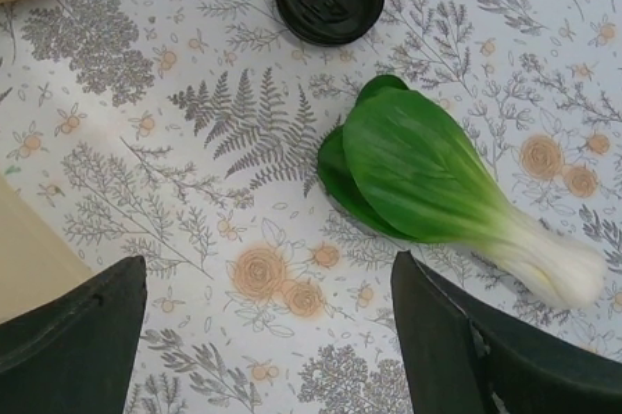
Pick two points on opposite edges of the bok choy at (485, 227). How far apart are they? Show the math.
True size ≈ 23.0 cm
Opposite edges: (344, 122), (589, 305)
Apparent size = sqrt((589 - 344)^2 + (305 - 122)^2) = 306 px
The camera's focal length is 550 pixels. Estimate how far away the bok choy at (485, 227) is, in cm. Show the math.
Distance = focal length * true size / apparent size = 550 * 23.0 / 306 = 41.3 cm
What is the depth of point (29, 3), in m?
0.459
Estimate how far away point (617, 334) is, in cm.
45.7
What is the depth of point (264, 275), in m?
0.442
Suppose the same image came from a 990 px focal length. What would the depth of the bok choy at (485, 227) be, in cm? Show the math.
Distance = focal length * true size / apparent size = 990 * 23.0 / 306 = 74.4 cm
